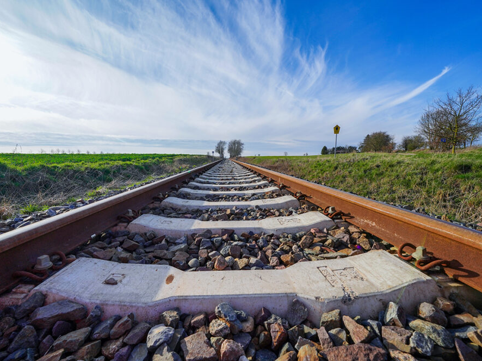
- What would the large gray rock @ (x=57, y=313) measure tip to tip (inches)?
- 5.0 inches
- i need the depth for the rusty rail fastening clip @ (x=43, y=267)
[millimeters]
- 710 millimeters
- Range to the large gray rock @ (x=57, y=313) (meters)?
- 0.580 meters
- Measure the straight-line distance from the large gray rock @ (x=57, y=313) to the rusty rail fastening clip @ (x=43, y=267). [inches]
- 7.4 inches
